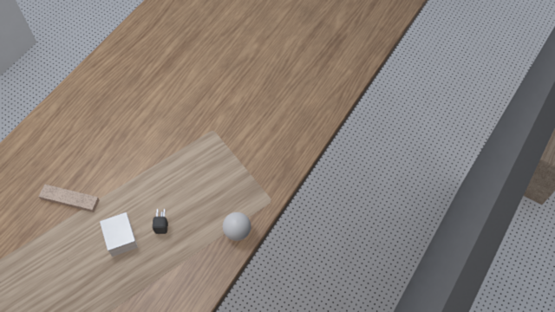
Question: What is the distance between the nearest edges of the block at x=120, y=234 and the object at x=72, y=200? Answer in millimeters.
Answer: About 40 mm.

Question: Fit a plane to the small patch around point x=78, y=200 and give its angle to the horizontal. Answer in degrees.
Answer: About 1 deg.

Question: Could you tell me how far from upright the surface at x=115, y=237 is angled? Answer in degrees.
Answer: About 90 deg.

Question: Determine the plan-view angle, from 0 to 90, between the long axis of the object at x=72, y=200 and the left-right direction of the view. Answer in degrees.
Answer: About 14 deg.

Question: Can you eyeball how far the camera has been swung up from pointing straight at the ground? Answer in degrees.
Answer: About 30 deg.

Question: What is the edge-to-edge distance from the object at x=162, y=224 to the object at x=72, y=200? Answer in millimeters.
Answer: About 120 mm.

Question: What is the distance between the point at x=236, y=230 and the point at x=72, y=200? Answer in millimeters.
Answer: About 323 mm.

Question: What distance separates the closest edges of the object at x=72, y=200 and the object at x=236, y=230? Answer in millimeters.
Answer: About 248 mm.

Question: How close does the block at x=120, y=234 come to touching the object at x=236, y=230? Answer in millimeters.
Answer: About 158 mm.

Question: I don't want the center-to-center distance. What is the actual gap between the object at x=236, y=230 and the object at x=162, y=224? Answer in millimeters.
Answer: About 103 mm.

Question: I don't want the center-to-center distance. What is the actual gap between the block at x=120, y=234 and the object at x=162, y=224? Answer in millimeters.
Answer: About 36 mm.

